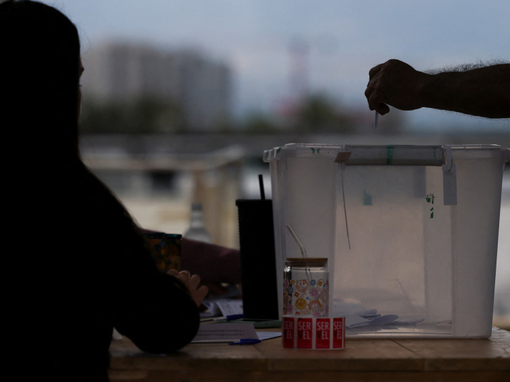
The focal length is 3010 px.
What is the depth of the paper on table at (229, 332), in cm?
562.7
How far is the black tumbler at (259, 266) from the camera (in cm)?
594.2
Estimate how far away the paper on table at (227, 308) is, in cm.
607.9
